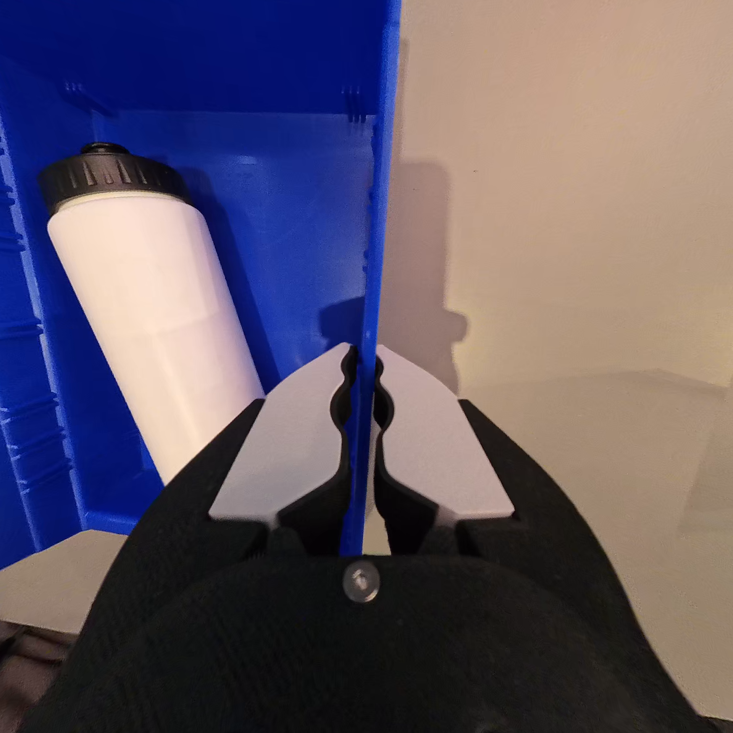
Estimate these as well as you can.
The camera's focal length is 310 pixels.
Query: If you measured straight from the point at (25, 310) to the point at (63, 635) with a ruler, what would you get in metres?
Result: The distance of the point at (25, 310) from the point at (63, 635) is about 0.457m.
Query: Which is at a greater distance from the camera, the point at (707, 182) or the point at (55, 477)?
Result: Seen from the camera, of the point at (707, 182) and the point at (55, 477) the further one is the point at (55, 477).
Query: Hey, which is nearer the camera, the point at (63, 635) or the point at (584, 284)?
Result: Comparing how far the point at (63, 635) and the point at (584, 284) are from the camera, the nearer is the point at (584, 284).
